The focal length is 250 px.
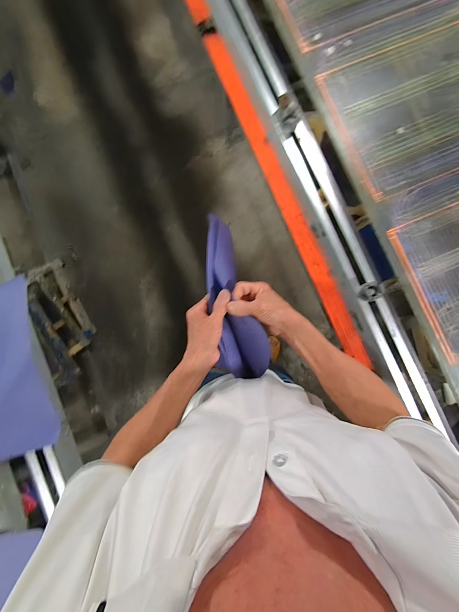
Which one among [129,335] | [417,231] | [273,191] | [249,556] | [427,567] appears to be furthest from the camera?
[129,335]

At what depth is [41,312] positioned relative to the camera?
1.02 meters

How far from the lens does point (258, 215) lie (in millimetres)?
1286

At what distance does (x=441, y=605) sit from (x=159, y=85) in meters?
1.79

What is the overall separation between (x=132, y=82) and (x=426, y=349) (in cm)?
170.6

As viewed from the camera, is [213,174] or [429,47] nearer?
[429,47]

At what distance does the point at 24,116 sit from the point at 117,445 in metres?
1.51

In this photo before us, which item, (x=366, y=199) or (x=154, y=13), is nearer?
(x=366, y=199)

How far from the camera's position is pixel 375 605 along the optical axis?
135 millimetres

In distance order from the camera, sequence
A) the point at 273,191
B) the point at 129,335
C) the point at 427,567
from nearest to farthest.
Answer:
the point at 427,567 → the point at 273,191 → the point at 129,335

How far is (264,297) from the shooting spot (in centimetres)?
40.6

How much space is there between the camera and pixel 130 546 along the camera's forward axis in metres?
0.18

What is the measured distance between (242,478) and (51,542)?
19.0 centimetres

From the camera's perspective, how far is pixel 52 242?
1.17m

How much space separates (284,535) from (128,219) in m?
1.36

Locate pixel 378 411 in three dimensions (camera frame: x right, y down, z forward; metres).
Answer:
(0.207, 0.146, 0.346)

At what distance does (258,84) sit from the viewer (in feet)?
1.72

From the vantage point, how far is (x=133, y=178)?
4.202 feet

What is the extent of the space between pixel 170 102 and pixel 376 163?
1239 mm

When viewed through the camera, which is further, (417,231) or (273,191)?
(273,191)

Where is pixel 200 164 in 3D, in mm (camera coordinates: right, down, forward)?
(-153, -745, 1308)

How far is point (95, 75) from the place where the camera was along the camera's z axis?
1233mm

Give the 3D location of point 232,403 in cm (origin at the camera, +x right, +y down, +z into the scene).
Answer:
(0.4, 13.1, 33.1)
